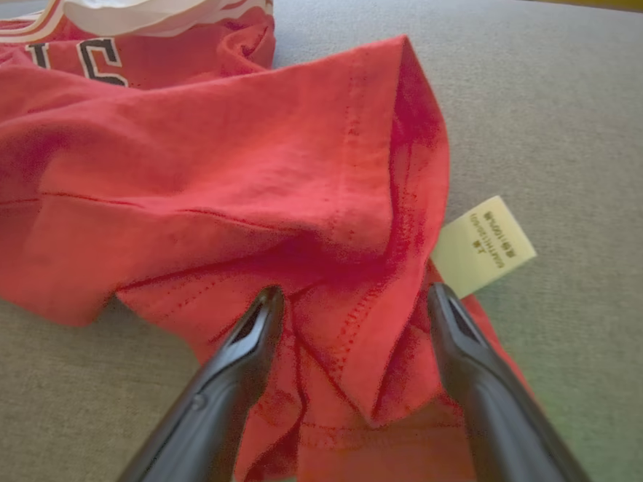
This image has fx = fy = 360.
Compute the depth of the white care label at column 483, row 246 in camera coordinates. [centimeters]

Its depth is about 11.9 cm.

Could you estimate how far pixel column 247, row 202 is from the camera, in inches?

Approximately 4.0 in.

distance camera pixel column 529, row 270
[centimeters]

I'd say 13.6 cm.

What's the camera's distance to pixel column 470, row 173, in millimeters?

I'd say 165 mm.

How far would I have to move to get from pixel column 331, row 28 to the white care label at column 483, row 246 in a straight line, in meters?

I'd say 0.207 m.

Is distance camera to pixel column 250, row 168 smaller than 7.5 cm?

No

